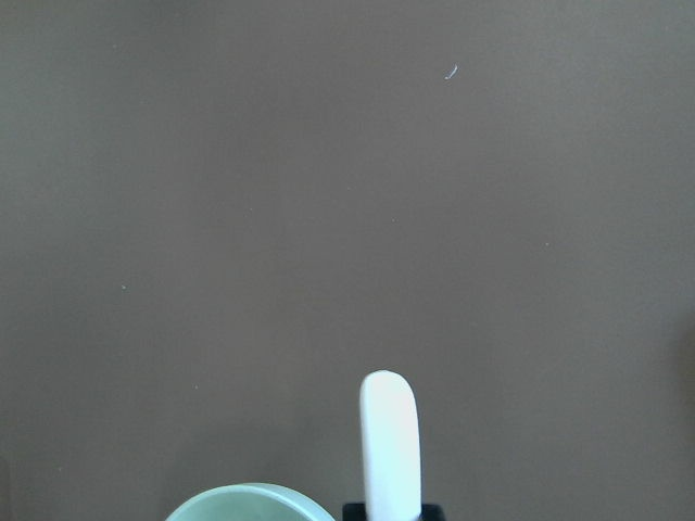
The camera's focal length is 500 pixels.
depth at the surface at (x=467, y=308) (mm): 306
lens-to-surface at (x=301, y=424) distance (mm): 327
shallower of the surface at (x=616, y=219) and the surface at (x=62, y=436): surface at (x=616, y=219)
